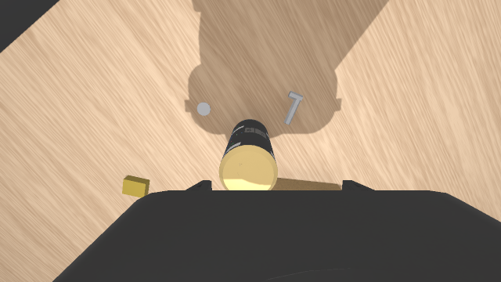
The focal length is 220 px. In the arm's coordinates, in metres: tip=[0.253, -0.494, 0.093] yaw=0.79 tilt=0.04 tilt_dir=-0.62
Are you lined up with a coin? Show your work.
Coin: at (203, 109)
Going straight down, the gripper lands at: (269, 156)
Error right in the image ≈ -0.084 m
Error up in the image ≈ 0.024 m
Image right, in the arm's axes = (cos(yaw), sin(yaw)) = (cos(0.79), sin(0.79)) = (0.704, 0.710)
Image up, in the arm's axes = (-sin(yaw), cos(yaw)) = (-0.710, 0.704)
Move = error right × image right + error up × image up = -0.084 × (0.704, 0.710) + 0.024 × (-0.710, 0.704) = (-0.076, -0.043) m
New position = tip + move = (0.253, -0.494) + (-0.076, -0.043) = (0.177, -0.537) m
Length of the move = √((-0.076)² + (-0.043)²) = 0.087 m
Lined up (within 0.02 m)? 0.087 ≥ 0.02, so no
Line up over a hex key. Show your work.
Hex key: at (293, 106)
Going straight down, the gripper lands at: (269, 156)
Error right in the image ≈ 0.042 m
Error up in the image ≈ 0.029 m
Image right, in the arm's axes = (cos(yaw), sin(yaw)) = (cos(0.79), sin(0.79)) = (0.704, 0.710)
Image up, in the arm's axes = (-sin(yaw), cos(yaw)) = (-0.710, 0.704)
Move = error right × image right + error up × image up = 0.042 × (0.704, 0.710) + 0.029 × (-0.710, 0.704) = (0.009, 0.050) m
New position = tip + move = (0.253, -0.494) + (0.009, 0.050) = (0.262, -0.444) m
Length of the move = √(0.009² + 0.050²) = 0.051 m
Already lined up (within 0.02 m)? 0.051 ≥ 0.02, so no
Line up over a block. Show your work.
Block: at (135, 186)
Going straight down, the gripper lands at: (269, 156)
Error right in the image ≈ -0.193 m
Error up in the image ≈ -0.091 m
Image right, in the arm's axes = (cos(yaw), sin(yaw)) = (cos(0.79), sin(0.79)) = (0.704, 0.710)
Image up, in the arm's axes = (-sin(yaw), cos(yaw)) = (-0.710, 0.704)
Move = error right × image right + error up × image up = -0.193 × (0.704, 0.710) + (-0.091) × (-0.710, 0.704) = (-0.071, -0.201) m
New position = tip + move = (0.253, -0.494) + (-0.071, -0.201) = (0.182, -0.695) m
Length of the move = √((-0.071)² + (-0.201)²) = 0.213 m
Already lined up (within 0.02 m)? 0.213 ≥ 0.02, so no
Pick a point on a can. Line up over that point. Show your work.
Can: at (249, 159)
Going straight down, the gripper lands at: (269, 156)
Error right in the image ≈ -0.018 m
Error up in the image ≈ -0.001 m
Image right, in the arm's axes = (cos(yaw), sin(yaw)) = (cos(0.79), sin(0.79)) = (0.704, 0.710)
Image up, in the arm's axes = (-sin(yaw), cos(yaw)) = (-0.710, 0.704)
Move = error right × image right + error up × image up = -0.018 × (0.704, 0.710) + (-0.001) × (-0.710, 0.704) = (-0.012, -0.013) m
New position = tip + move = (0.253, -0.494) + (-0.012, -0.013) = (0.241, -0.507) m
Length of the move = √((-0.012)² + (-0.013)²) = 0.018 m
Already lined up (within 0.02 m)? 0.018 < 0.02, so yes
